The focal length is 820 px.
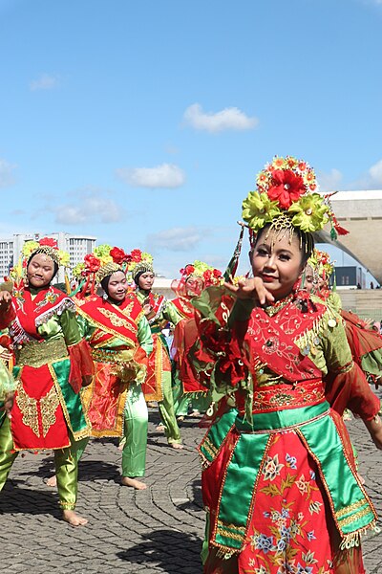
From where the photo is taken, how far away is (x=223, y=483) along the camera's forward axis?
352 cm

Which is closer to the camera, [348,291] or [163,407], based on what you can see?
[163,407]

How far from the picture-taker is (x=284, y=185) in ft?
12.0

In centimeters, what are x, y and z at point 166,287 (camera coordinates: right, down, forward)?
(-124, 2, 4162)

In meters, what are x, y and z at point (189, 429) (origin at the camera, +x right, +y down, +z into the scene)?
(-0.02, 2.06, 11.94)

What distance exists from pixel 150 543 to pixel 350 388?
8.66 ft

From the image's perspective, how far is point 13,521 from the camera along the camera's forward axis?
6.46m

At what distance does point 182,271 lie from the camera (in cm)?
1252

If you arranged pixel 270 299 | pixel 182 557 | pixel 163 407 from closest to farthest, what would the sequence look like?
pixel 270 299
pixel 182 557
pixel 163 407

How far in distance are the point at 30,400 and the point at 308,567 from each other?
371cm

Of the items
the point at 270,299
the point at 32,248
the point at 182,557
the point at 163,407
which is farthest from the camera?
the point at 163,407

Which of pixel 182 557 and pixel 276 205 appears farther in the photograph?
pixel 182 557

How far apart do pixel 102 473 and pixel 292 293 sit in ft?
17.5

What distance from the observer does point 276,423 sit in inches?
137

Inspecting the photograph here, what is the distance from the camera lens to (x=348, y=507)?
3.45m

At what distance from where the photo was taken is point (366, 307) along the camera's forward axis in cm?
3906

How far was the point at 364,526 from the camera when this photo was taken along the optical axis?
137 inches

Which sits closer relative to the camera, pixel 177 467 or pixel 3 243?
pixel 177 467

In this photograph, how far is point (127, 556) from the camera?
547cm

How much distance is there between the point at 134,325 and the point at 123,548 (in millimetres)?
2578

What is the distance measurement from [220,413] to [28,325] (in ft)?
9.76

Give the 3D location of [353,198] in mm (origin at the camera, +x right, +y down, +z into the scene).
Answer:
(9923, -5383, 49969)

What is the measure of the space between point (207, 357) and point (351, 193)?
48896 mm
